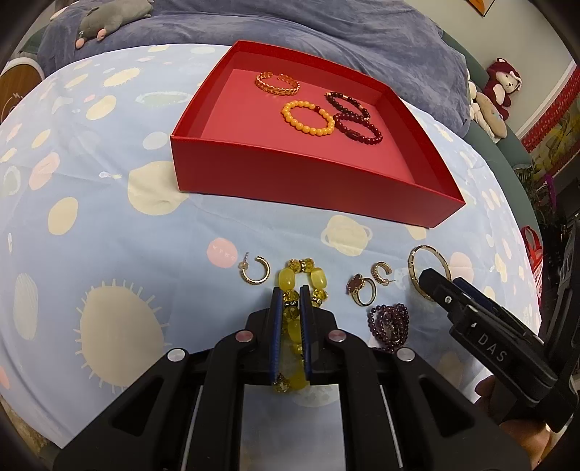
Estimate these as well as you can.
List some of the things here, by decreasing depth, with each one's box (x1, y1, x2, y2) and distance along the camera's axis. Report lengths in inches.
- dark red bead bracelet: [325, 92, 370, 121], 10.3 in
- gold bangle: [255, 71, 301, 96], 9.9 in
- dark red bead bracelet: [333, 113, 382, 145], 8.9 in
- orange bead bracelet: [281, 100, 335, 136], 8.3 in
- red box: [171, 41, 465, 227], 6.9 in
- gold ring: [371, 261, 395, 286], 6.1 in
- gold ring: [347, 274, 376, 307], 5.6 in
- dark red bead bracelet: [367, 303, 409, 353], 5.4 in
- yellow bead bracelet: [274, 258, 328, 392], 4.6 in

